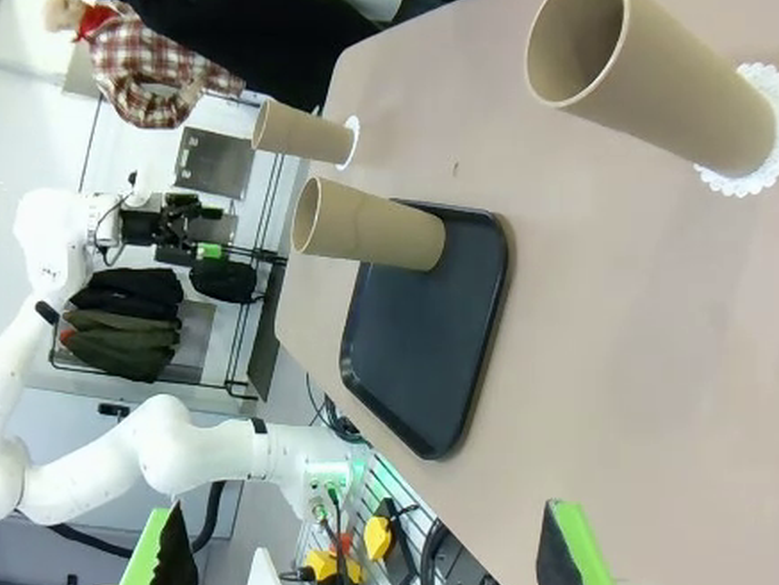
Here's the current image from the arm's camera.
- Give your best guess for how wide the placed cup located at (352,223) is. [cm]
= 7.2
